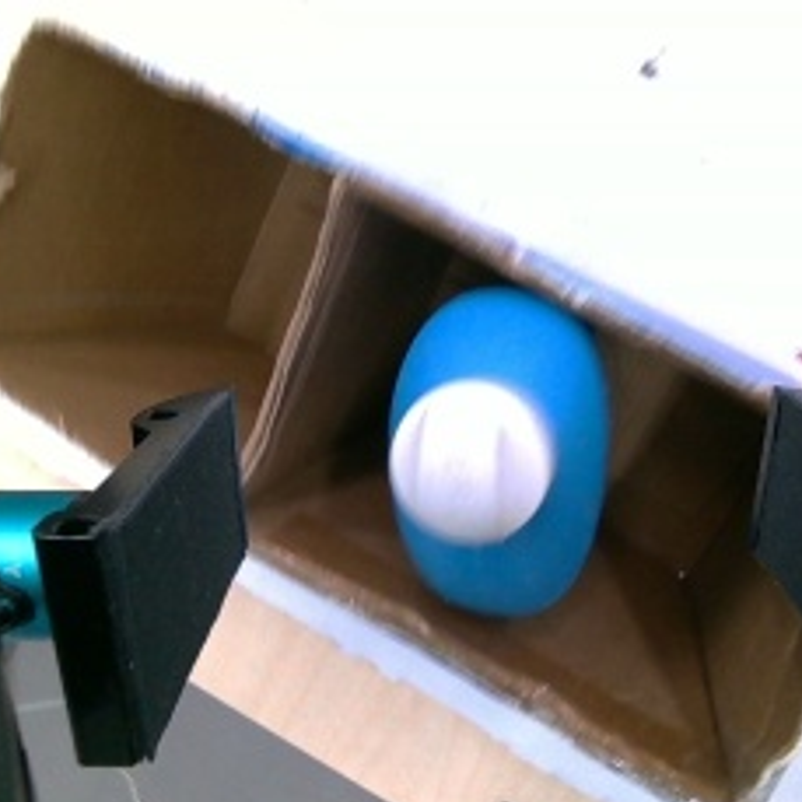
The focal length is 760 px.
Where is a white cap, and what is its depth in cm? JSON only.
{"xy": [474, 443], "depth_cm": 14.6}
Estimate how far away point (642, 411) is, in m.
0.328
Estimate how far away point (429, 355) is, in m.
0.170
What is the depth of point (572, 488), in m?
0.171
